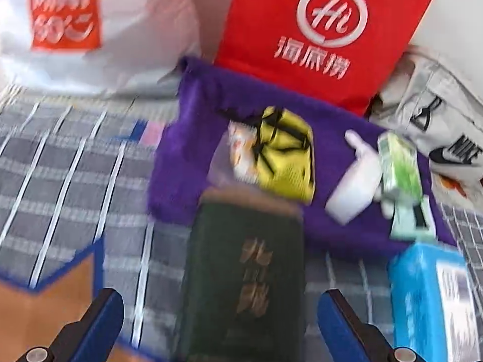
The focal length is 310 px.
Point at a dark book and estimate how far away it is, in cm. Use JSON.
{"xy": [243, 285], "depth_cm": 18.3}
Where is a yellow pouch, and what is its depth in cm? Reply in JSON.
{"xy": [288, 153], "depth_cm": 31.5}
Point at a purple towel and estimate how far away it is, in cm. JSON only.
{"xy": [175, 161], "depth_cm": 23.2}
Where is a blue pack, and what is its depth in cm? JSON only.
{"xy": [433, 305], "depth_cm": 21.9}
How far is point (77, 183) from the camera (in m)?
0.261
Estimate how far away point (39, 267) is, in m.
0.210
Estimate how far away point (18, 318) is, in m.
0.183
